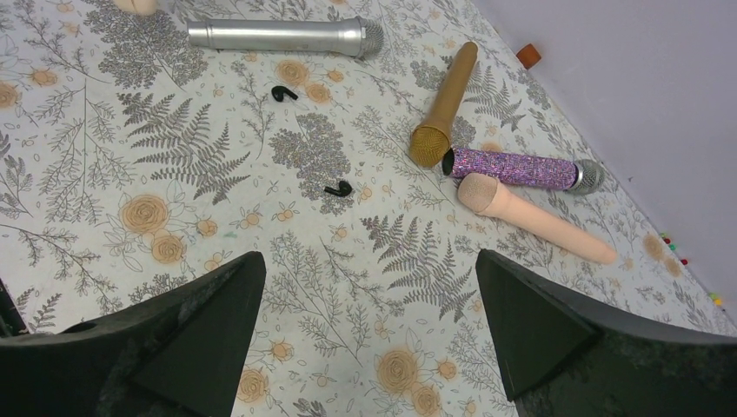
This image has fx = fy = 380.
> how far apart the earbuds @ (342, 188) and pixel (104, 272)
9.3 inches.
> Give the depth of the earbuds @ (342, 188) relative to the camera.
16.6 inches.
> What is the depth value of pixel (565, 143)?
22.8 inches.
